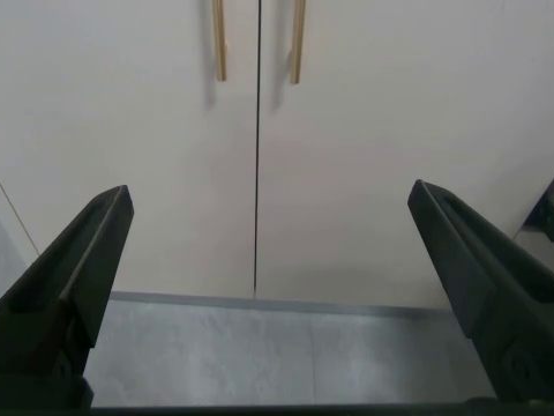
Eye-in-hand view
The distance between the camera and the surface at (x=192, y=117) comes out to 44.9 cm.
The z-distance from the camera to the surface at (x=179, y=234) is 58.4 cm.
Comparing the surface at (x=367, y=322) with the surface at (x=530, y=87), the object at greater depth is the surface at (x=367, y=322).
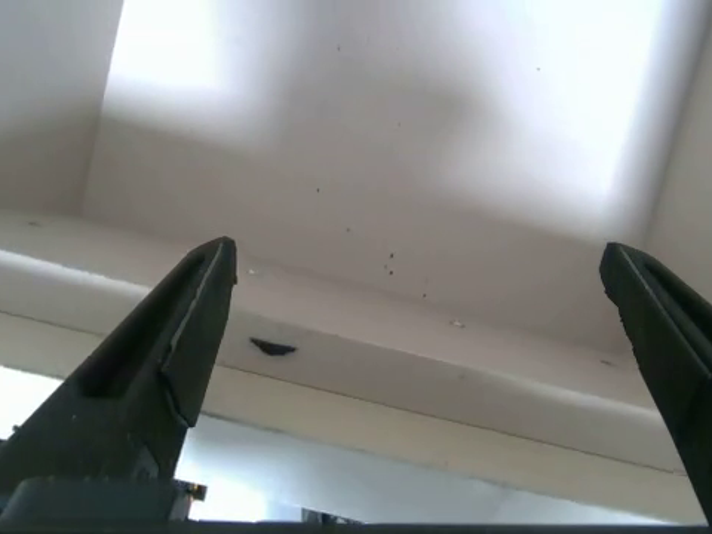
The distance between the camera and the surface at (x=370, y=200) comes out to 28.9 cm.
The z-distance from the camera to the surface at (x=543, y=135) is 28.1 cm.
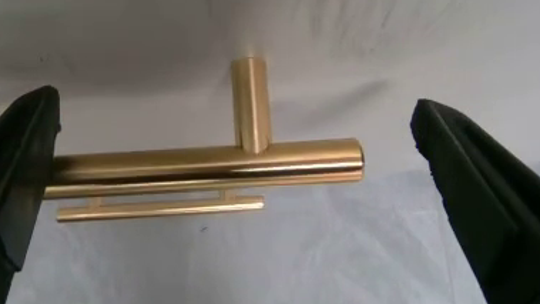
The distance between the camera and the surface at (x=371, y=263) comes out to 52.9 cm.
The z-distance from the camera to the surface at (x=412, y=270) is 53.4 cm.
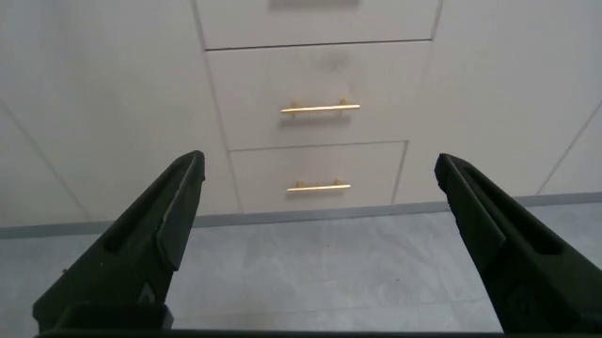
The distance between the camera and the surface at (x=559, y=73) comes out to 57.2 cm.
The z-distance from the camera to the surface at (x=125, y=122) is 60.1 cm.
